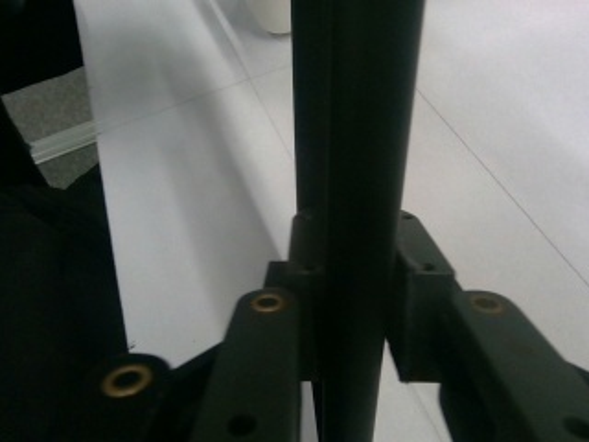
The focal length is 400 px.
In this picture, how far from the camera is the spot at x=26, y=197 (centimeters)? It's about 28.3 centimetres away.
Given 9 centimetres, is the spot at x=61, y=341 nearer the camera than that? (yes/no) no
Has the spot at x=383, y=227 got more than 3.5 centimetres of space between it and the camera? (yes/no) yes
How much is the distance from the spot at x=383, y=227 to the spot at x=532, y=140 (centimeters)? Approximately 19.7 centimetres.
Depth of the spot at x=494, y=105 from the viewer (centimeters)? I'd say 23.5 centimetres.
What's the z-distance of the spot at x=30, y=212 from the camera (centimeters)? It's about 25.0 centimetres away.
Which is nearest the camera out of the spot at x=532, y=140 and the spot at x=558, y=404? Looks like the spot at x=558, y=404.
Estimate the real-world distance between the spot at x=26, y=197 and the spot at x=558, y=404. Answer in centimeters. Close to 32.2 centimetres.
